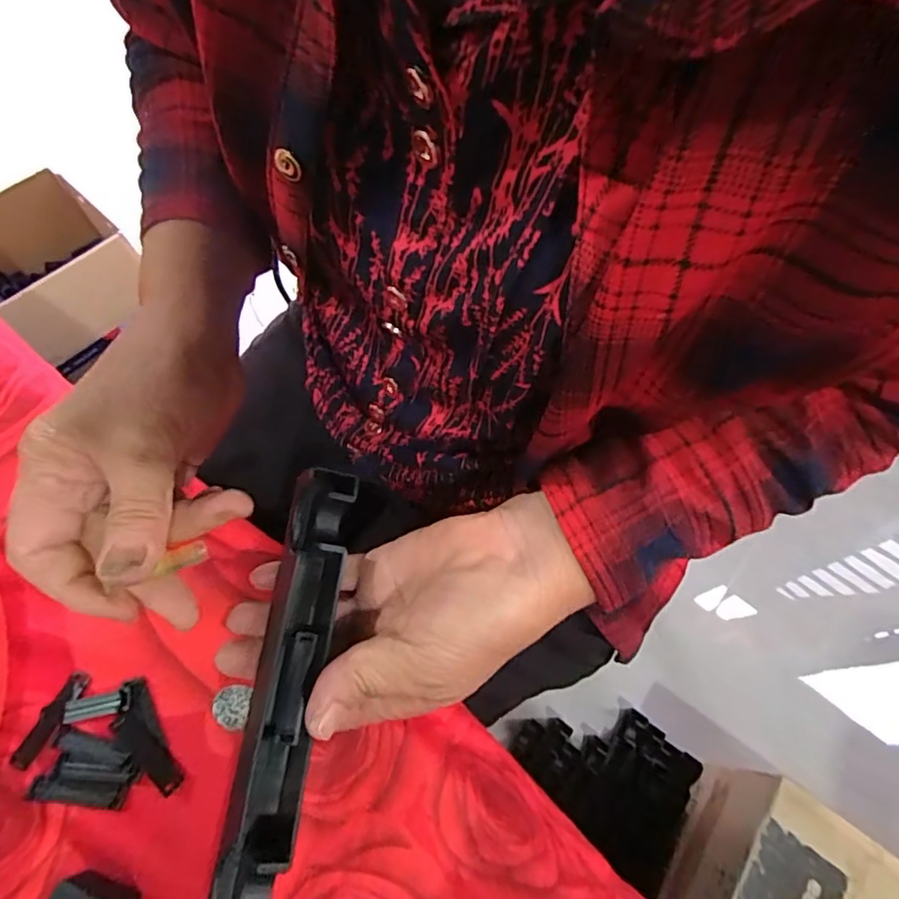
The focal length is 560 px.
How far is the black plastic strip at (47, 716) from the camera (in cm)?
28.4
